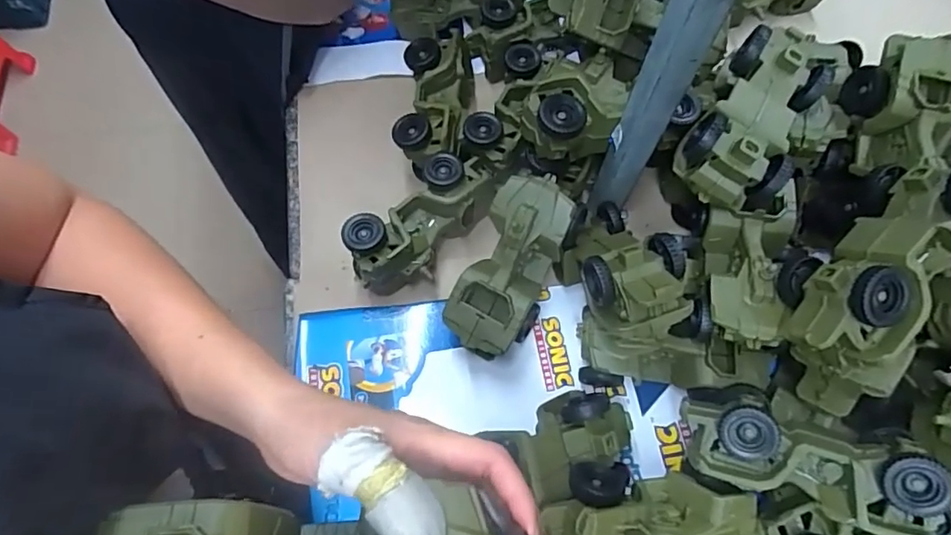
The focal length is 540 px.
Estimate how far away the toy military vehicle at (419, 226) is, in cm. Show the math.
Opposite edges: (345, 246), (496, 173)
Real size ≈ 18.5 cm
Size in the image = √((496 - 345)² + (246 - 173)²) = 168 px
Distance = focal length × real size / size in the image = 540 × 18.5 / 168 = 59.5 cm
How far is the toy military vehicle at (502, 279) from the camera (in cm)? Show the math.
Opposite edges: (550, 179), (471, 350)
Real size ≈ 19.0 cm
Size in the image = √((550 - 471)² + (350 - 179)²) = 188 px
Distance = focal length × real size / size in the image = 540 × 19.0 / 188 = 54.6 cm
